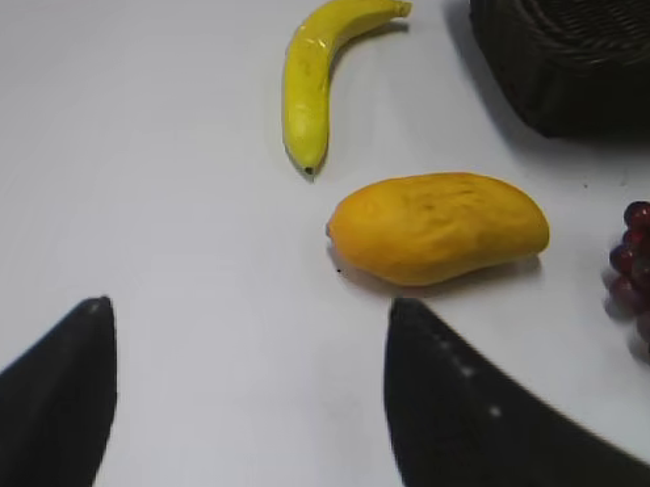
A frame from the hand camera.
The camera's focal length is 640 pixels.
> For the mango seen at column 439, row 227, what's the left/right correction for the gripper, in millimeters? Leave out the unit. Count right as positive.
98
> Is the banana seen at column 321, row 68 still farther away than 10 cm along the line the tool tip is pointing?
Yes.
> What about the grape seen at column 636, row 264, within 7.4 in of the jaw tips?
No.
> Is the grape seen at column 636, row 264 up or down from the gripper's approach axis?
down
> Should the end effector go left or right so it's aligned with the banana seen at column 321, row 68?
right
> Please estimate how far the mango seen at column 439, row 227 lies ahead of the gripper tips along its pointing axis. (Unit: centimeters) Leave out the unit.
19.0
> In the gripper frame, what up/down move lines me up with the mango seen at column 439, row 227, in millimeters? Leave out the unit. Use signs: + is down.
69
